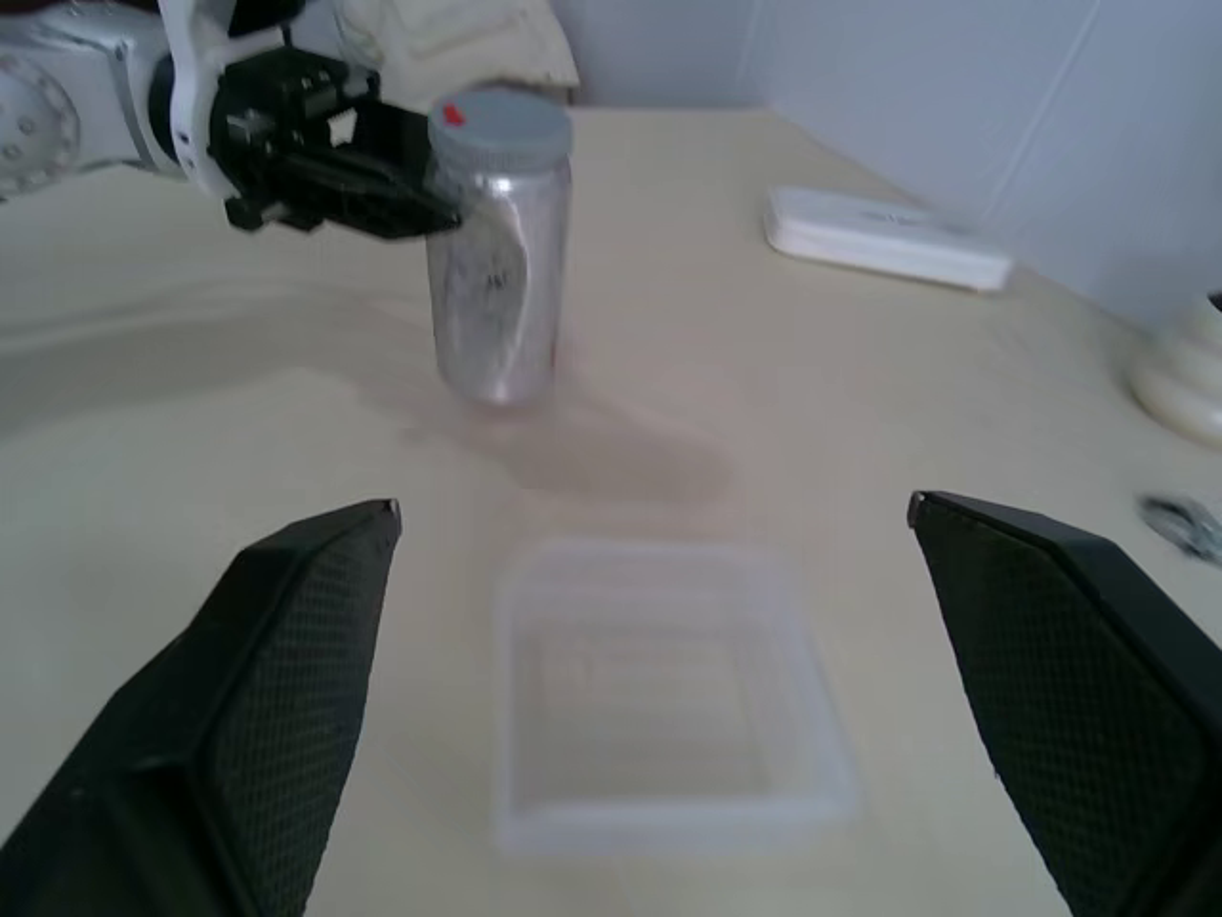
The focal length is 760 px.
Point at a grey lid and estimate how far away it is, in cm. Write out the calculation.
Location: (482, 128)
Edges: (430, 129), (571, 129)
Size in the image = 571 - 430 = 141 px
True size ≈ 5.7 cm
Distance = focal length · true size / size in the image = 760 · 5.7 / 141 = 30.7 cm
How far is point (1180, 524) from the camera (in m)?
0.428
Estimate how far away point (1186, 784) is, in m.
0.058
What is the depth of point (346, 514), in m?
0.093
